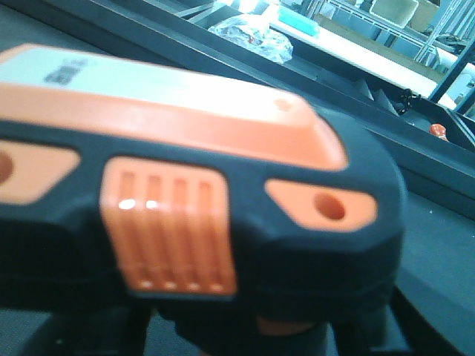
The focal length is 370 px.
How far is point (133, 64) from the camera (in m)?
0.087
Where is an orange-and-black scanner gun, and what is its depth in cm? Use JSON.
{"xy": [200, 193], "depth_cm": 5.7}
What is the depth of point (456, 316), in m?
0.079
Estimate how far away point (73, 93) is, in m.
0.068
